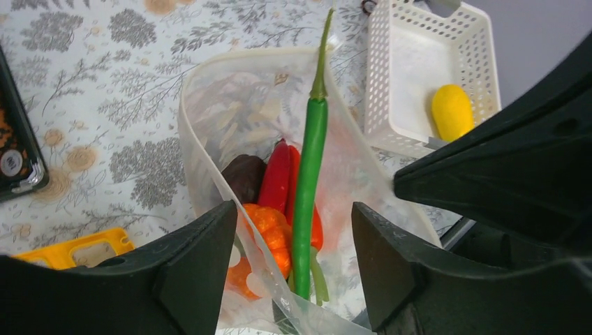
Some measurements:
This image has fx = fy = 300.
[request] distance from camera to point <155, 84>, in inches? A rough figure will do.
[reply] 16 in
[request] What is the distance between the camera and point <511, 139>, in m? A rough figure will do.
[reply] 0.13 m
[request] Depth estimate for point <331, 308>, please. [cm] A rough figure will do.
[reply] 39 cm
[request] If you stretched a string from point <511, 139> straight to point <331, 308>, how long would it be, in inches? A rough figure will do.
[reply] 13 in
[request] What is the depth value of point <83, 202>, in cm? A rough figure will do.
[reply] 33 cm
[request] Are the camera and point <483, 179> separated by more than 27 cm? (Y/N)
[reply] N
